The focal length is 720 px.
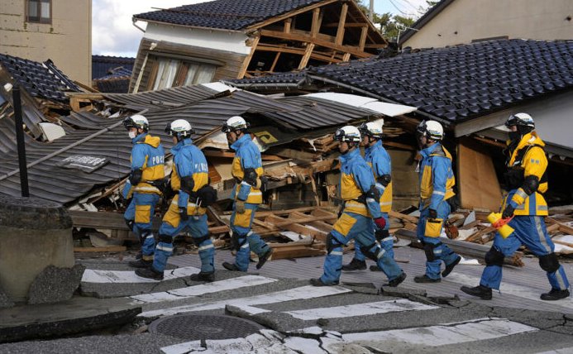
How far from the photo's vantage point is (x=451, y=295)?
8305mm

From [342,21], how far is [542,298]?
62.2 feet

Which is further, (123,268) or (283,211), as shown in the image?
(283,211)

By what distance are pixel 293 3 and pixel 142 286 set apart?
710 inches

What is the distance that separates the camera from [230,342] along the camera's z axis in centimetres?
573

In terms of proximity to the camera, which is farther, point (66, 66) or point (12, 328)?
point (66, 66)

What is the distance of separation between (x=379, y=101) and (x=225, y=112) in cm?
383

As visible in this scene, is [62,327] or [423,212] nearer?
[62,327]

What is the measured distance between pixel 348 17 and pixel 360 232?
1953cm

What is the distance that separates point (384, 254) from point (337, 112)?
627 centimetres

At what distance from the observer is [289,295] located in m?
7.98

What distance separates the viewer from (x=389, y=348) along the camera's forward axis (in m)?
5.99

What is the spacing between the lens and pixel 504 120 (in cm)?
1423

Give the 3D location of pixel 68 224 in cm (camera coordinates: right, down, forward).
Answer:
(-198, 43, 654)

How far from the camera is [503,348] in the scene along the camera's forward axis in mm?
6234

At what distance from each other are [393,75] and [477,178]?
365 centimetres

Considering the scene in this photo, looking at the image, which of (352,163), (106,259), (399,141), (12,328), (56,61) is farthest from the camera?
(56,61)

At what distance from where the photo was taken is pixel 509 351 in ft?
20.2

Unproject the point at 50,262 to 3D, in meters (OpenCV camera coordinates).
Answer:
(-2.07, 0.75, 6.33)

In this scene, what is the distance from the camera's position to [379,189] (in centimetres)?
941

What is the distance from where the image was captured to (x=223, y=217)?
11938 millimetres

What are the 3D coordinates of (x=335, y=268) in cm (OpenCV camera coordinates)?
(57, 107, 844)

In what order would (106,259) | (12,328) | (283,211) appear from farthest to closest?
(283,211)
(106,259)
(12,328)
